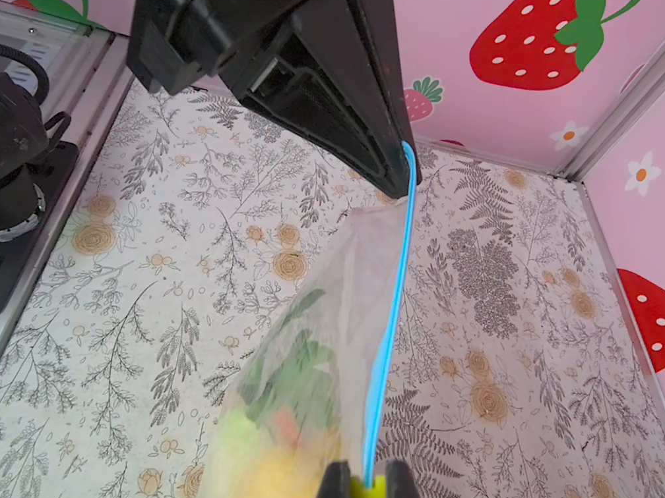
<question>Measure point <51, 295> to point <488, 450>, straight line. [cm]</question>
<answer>45.4 cm</answer>
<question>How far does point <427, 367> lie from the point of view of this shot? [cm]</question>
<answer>48.9 cm</answer>
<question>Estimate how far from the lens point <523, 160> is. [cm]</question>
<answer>78.9 cm</answer>
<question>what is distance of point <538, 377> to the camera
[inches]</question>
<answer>20.2 in</answer>
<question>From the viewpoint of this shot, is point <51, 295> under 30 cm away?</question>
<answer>no</answer>
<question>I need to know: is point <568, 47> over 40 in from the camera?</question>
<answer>no</answer>
